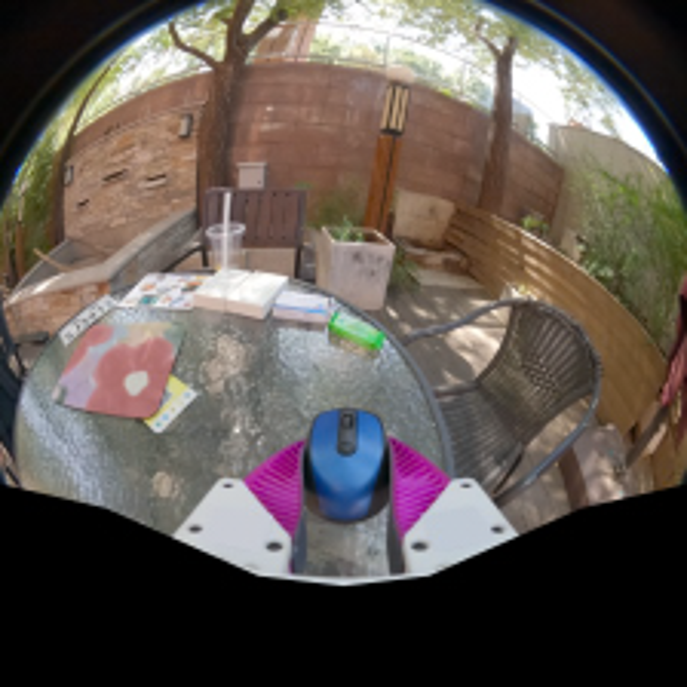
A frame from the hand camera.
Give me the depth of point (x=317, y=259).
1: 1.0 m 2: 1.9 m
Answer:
2
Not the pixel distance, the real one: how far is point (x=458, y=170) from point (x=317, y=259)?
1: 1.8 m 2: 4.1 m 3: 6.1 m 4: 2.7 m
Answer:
4
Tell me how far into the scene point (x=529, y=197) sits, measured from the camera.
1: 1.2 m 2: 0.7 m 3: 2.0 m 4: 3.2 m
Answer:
4
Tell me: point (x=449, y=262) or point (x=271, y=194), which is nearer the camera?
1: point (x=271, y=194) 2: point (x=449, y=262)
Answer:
1
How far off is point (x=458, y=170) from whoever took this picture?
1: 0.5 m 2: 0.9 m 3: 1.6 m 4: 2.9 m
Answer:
4
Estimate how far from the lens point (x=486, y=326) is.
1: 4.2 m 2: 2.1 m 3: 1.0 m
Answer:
2
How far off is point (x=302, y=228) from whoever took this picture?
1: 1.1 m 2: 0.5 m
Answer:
1
